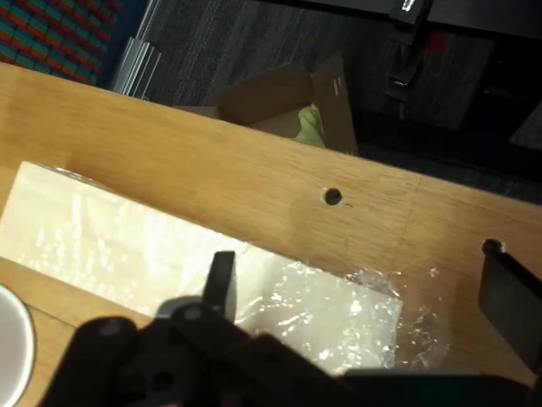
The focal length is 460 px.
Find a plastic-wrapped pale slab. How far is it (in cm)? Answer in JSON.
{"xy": [97, 240], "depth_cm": 23.9}
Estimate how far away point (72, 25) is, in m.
1.081
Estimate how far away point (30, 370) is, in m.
0.277
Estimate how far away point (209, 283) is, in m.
0.133
